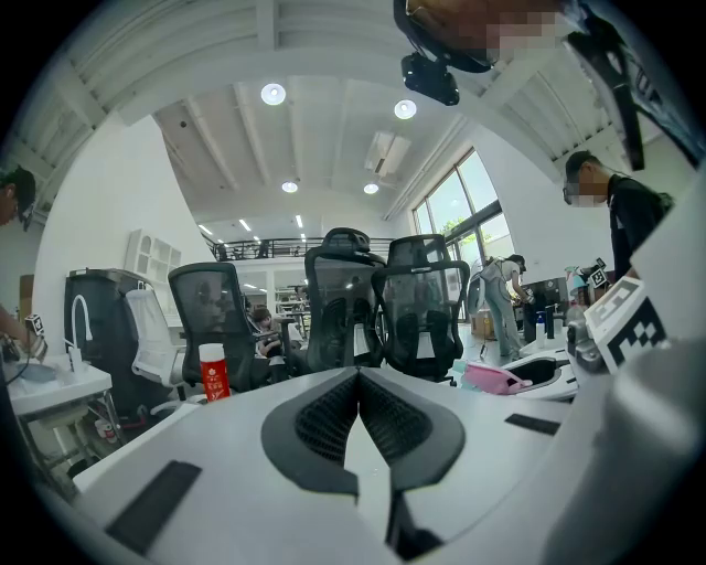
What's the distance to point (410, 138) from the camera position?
325.4 cm
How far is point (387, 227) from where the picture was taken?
576.2 cm
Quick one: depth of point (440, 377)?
84.2 cm
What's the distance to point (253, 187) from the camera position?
478.1 cm
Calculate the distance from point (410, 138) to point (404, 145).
27.7 cm
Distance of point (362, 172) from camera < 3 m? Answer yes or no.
No
